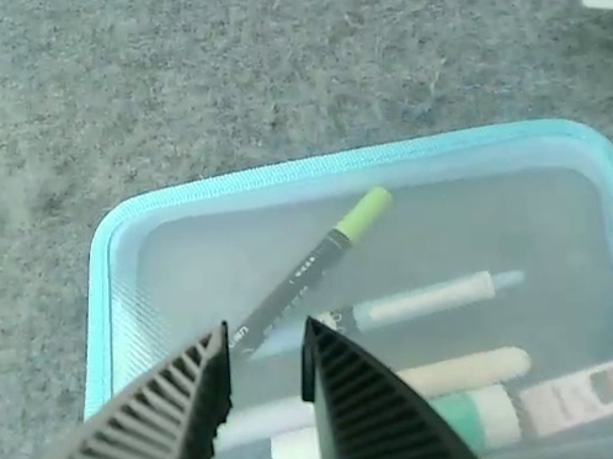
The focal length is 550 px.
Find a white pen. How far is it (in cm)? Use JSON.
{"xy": [427, 300], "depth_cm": 16.7}
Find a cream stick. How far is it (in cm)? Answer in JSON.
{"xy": [463, 368], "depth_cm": 15.9}
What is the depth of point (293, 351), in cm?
16.9
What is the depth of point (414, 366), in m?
0.163
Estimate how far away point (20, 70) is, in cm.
25.4
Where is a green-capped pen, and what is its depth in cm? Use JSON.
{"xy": [316, 263], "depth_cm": 17.5}
